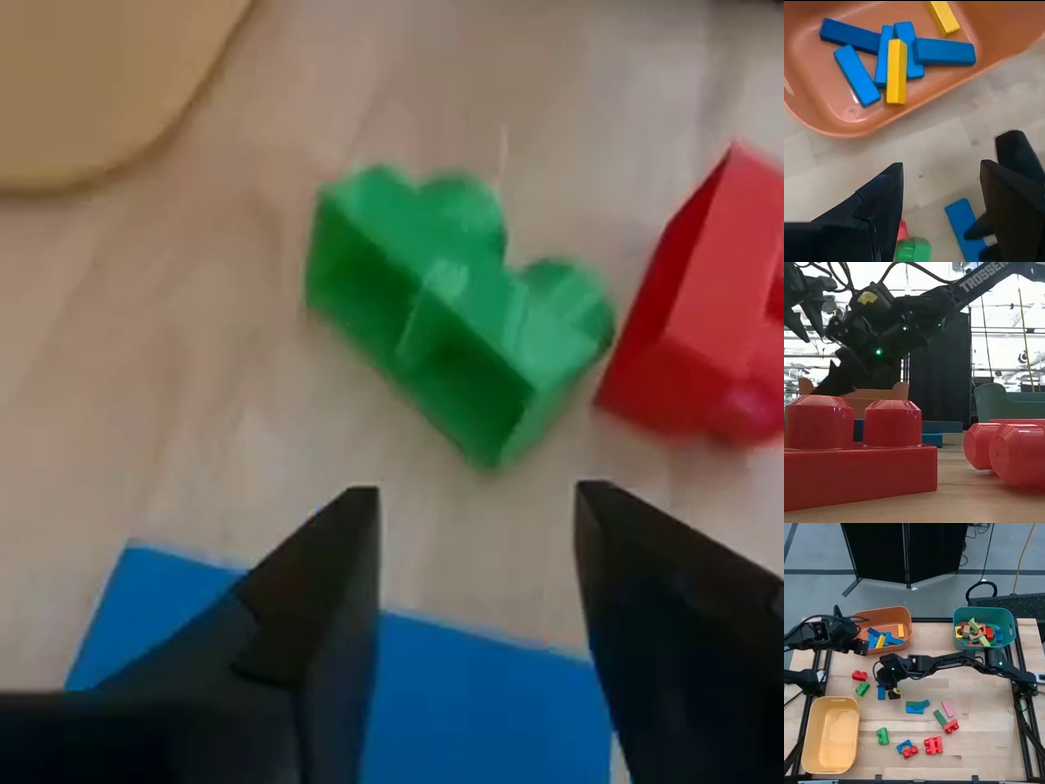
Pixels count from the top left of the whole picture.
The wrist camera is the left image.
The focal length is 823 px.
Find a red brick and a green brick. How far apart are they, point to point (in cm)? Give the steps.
Red brick: at (729, 302), depth: about 16.5 cm
Green brick: at (454, 302), depth: about 15.7 cm
Gap in the image plane: about 5.6 cm
Depth gap = 16.5 - 15.7 = 0.8 cm
Straight-line distance = sqrt(gap in the image plane^2 + depth gap^2) = sqrt(5.6^2 + 0.8^2) = 5.7 cm
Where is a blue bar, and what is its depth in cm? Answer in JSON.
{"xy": [436, 694], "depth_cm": 13.6}
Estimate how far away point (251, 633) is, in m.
0.067
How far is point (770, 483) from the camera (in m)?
0.180
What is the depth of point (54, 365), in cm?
17.7
